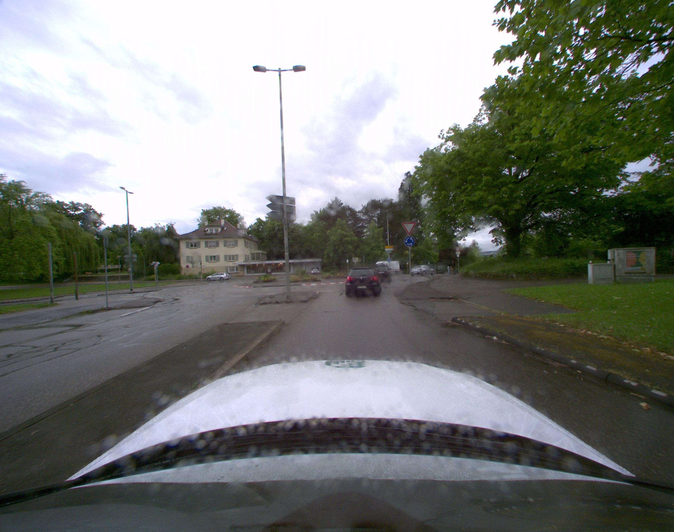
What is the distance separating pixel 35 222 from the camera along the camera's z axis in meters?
34.8

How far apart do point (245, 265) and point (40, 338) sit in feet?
169

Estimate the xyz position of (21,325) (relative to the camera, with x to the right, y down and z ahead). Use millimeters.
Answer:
(-11843, 2229, 9328)

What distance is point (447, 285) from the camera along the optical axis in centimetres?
1555

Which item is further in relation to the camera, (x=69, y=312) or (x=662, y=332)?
(x=69, y=312)

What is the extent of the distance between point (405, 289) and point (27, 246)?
157ft

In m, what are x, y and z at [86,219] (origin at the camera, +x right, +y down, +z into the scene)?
(-64.04, -11.11, 63.22)

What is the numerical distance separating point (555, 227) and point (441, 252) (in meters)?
44.5

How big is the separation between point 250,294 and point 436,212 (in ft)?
61.1

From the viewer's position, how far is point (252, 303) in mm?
11115

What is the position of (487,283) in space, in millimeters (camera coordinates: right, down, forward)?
(8405, 1073, 14495)

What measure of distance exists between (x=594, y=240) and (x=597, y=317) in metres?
32.3

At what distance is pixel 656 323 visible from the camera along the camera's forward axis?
4846 mm

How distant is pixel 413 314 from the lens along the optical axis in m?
7.70

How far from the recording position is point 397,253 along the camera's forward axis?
5640 centimetres

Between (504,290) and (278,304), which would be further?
(504,290)

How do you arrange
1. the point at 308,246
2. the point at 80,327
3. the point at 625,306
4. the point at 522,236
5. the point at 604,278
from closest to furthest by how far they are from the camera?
the point at 625,306 < the point at 80,327 < the point at 604,278 < the point at 522,236 < the point at 308,246

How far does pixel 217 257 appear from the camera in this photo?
55920 millimetres

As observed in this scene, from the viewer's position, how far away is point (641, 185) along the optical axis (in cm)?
566

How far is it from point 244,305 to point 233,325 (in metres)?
4.37

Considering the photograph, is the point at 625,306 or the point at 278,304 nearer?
the point at 625,306

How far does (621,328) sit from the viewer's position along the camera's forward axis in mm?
4770

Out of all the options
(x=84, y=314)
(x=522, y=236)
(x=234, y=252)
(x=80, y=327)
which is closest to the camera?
(x=80, y=327)
